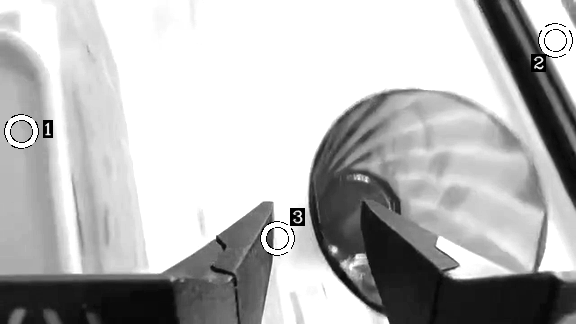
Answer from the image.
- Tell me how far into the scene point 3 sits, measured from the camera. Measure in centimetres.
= 21.1
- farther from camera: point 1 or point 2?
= point 2
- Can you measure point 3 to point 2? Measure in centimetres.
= 28.4
